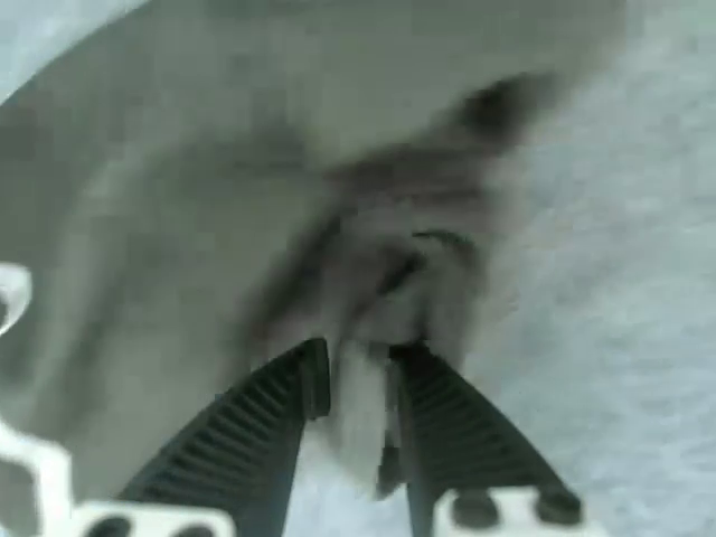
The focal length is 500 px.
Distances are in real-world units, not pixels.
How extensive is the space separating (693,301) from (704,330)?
0.039 feet

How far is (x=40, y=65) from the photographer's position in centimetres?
17.7

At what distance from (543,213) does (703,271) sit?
0.059 m

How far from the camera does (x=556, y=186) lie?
0.173 meters

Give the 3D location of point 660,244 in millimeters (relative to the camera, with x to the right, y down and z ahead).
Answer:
(105, -9, 174)

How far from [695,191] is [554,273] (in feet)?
0.171

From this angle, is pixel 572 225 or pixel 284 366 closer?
pixel 284 366

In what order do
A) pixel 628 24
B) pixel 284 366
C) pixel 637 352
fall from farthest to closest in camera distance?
pixel 637 352 > pixel 628 24 > pixel 284 366

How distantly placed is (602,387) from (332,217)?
0.389ft

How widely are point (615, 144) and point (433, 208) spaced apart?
0.214 feet

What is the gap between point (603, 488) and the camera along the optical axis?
197 mm

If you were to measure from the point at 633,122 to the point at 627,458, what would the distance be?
0.407 ft

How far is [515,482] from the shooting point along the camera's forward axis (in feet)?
0.271

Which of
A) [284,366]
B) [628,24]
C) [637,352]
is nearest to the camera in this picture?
[284,366]

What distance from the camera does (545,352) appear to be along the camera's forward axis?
0.613 feet

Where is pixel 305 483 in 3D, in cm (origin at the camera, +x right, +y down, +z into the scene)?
(-2.0, 8.8, 20.7)

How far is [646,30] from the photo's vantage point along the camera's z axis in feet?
0.525

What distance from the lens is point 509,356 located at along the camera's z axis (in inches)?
7.41

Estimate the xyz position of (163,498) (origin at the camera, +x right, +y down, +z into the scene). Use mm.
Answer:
(-30, 36, 80)

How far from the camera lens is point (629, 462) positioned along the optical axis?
0.637ft

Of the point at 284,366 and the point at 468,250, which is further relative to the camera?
the point at 468,250

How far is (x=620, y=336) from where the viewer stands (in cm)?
18.3

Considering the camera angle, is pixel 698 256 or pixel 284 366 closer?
pixel 284 366
